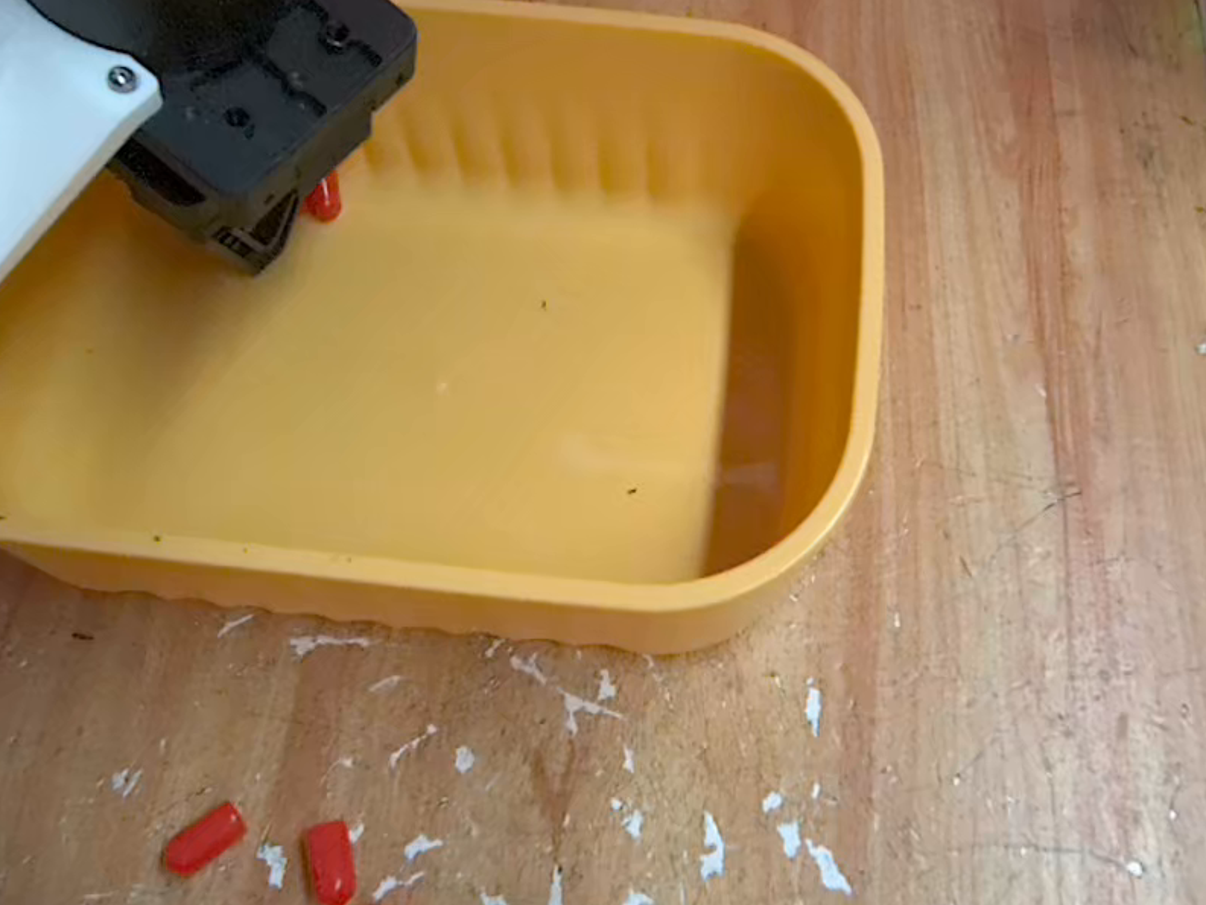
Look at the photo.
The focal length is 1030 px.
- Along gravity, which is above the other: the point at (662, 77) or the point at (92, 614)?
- It's the point at (662, 77).
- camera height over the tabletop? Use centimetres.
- It's 26 cm up.
